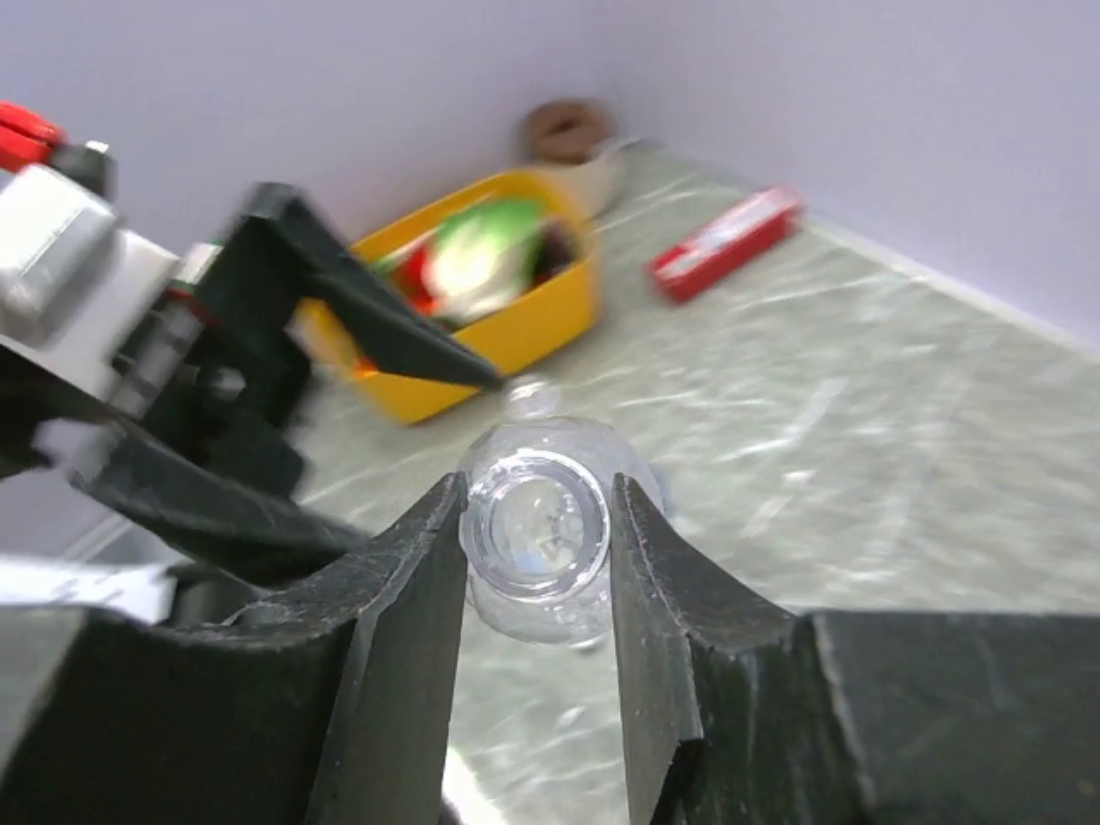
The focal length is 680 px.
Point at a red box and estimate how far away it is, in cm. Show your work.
Position in the image: (746, 231)
Opposite edges: (659, 286), (798, 197)
Span in pixels = √((798 − 659)² + (286 − 197)²) = 165 px
Real span ≈ 19.9 cm
Distance = focal length × real span ÷ span in pixels = 680 × 19.9 ÷ 165 = 82.0 cm
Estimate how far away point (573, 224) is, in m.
0.76
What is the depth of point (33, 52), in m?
0.53
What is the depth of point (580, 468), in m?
0.15
